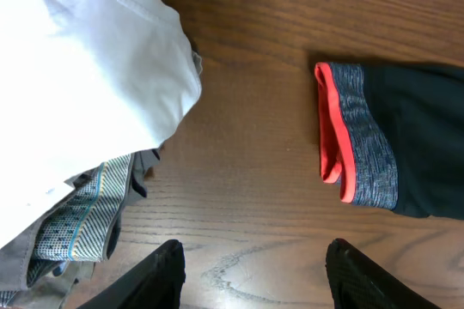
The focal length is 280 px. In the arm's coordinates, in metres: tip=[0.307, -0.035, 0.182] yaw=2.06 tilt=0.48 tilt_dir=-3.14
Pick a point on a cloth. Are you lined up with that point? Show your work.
Cloth: pixel (442, 114)
Spot straight below the gripper: (209, 181)
Error right in the picture ~ 0.277 m
Error up in the picture ~ 0.077 m
Picture right, in the arm's axes = (cos(yaw), sin(yaw)) = (cos(2.06), sin(2.06)) = (-0.470, 0.883)
Picture up, in the arm's axes = (-sin(yaw), cos(yaw)) = (-0.883, -0.470)
Move = error right * picture right + error up * picture up = 0.277 * (-0.470, 0.883) + 0.077 * (-0.883, -0.470) = (-0.198, 0.208) m
Target = tip + move = (0.307, -0.035) + (-0.198, 0.208) = (0.109, 0.173) m
Length of the move = sqrt((-0.198)**2 + 0.208**2) = 0.287 m
Lined up (within 0.02 m)? 0.287 >= 0.02, so no
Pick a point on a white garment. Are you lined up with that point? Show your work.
White garment: pixel (91, 90)
Spot straight below the gripper: (209, 181)
Error right in the picture ~ -0.076 m
Error up in the picture ~ 0.069 m
Picture right, in the arm's axes = (cos(yaw), sin(yaw)) = (cos(2.06), sin(2.06)) = (-0.470, 0.883)
Picture up, in the arm's axes = (-sin(yaw), cos(yaw)) = (-0.883, -0.470)
Move = error right * picture right + error up * picture up = -0.076 * (-0.470, 0.883) + 0.069 * (-0.883, -0.470) = (-0.025, -0.100) m
Target = tip + move = (0.307, -0.035) + (-0.025, -0.100) = (0.282, -0.135) m
Length of the move = sqrt((-0.025)**2 + (-0.100)**2) = 0.103 m
Lined up (within 0.02 m)? 0.103 >= 0.02, so no
